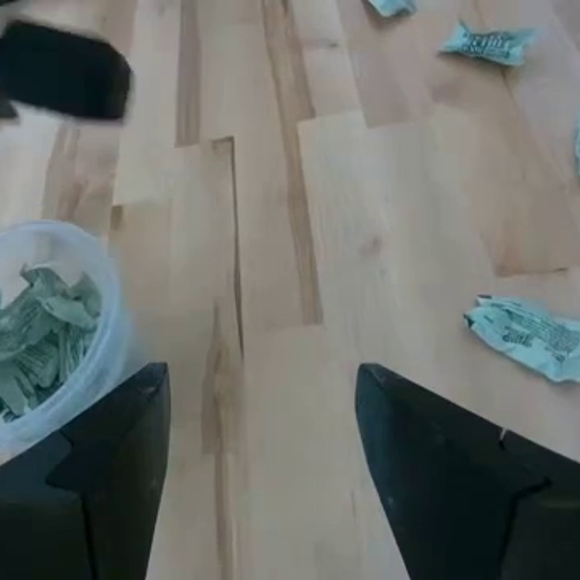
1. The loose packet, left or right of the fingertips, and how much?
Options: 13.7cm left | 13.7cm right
13.7cm right
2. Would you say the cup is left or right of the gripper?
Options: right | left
left
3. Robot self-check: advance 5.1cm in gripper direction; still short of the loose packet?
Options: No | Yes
Yes
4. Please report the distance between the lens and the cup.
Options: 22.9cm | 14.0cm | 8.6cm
22.9cm
